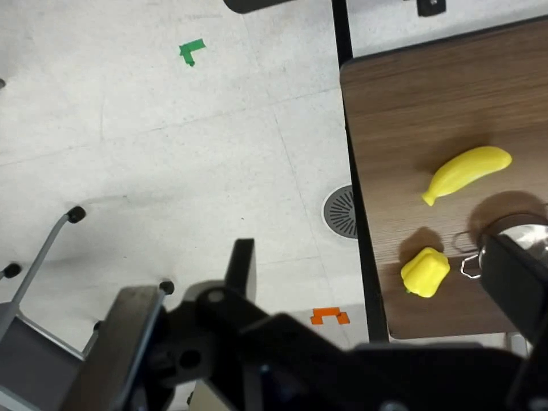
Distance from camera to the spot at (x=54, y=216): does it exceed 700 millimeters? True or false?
True.
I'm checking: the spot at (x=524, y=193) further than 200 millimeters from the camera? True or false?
True.
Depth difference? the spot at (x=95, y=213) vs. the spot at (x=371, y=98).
1195 millimeters.
